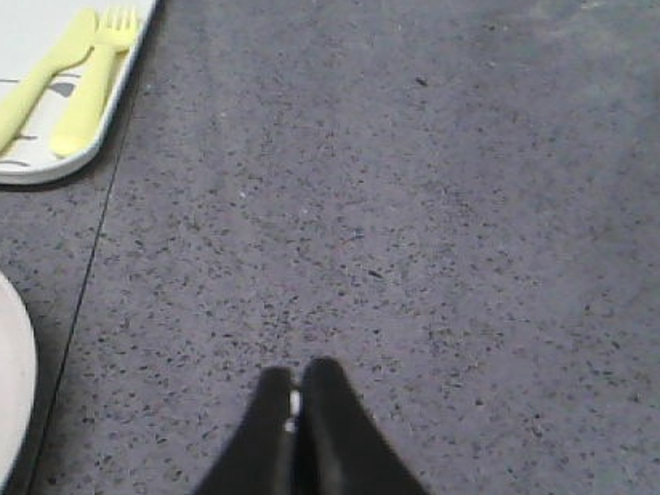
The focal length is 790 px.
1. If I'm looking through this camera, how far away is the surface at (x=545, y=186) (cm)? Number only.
41.0
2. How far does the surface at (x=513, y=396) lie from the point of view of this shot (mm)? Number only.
305
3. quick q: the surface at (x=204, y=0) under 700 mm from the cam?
yes
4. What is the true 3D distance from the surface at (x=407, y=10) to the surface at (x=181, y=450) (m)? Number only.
0.390
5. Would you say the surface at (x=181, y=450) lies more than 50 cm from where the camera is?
no
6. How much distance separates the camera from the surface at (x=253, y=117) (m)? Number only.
0.441
